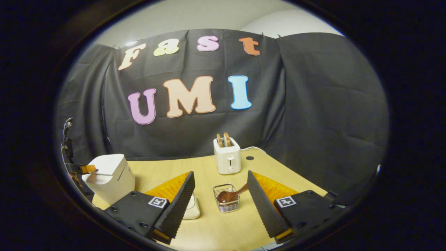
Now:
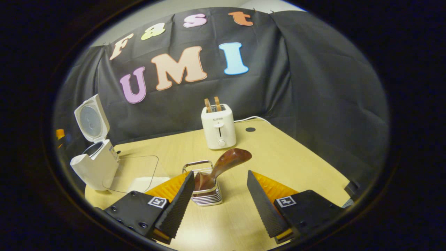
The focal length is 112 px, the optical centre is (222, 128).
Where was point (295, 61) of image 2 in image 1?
[292, 96]
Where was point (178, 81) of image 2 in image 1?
[188, 111]
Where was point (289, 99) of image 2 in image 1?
[282, 130]
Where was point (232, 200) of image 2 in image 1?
[244, 207]
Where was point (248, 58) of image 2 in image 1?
[252, 92]
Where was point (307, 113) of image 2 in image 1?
[296, 141]
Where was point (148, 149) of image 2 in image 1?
[160, 171]
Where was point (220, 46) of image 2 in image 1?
[229, 79]
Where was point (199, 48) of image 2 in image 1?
[210, 78]
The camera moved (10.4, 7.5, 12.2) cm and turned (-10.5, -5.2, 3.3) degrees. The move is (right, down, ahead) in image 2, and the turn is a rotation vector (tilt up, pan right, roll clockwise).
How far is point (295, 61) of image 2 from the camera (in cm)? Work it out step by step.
Match in image 1: (292, 96)
Lens distortion: too large to triangulate
Depth ≈ 54.3 cm
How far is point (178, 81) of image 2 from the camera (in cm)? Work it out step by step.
Match in image 1: (188, 111)
Lens distortion: too large to triangulate
Depth ≈ 63.2 cm
